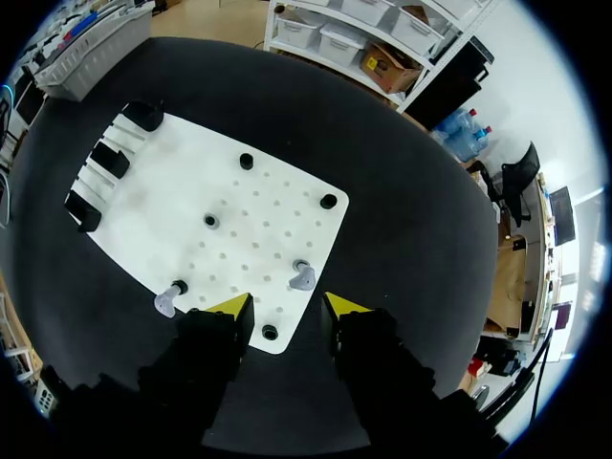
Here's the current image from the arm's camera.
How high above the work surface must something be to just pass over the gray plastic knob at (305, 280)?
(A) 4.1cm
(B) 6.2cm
(A) 4.1cm
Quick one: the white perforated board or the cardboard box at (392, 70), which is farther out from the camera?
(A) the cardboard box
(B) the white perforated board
(A) the cardboard box
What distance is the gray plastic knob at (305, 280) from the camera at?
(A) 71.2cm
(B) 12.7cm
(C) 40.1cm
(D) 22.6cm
(B) 12.7cm
